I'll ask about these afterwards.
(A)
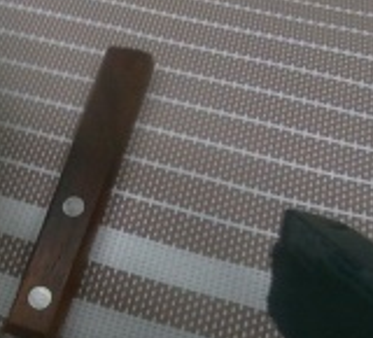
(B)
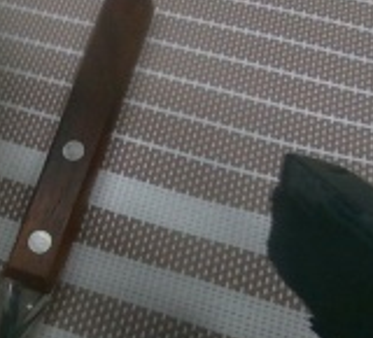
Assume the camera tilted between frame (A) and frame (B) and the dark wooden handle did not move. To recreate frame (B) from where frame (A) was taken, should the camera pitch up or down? down
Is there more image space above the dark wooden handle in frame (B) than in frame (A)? no
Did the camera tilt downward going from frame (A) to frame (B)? yes
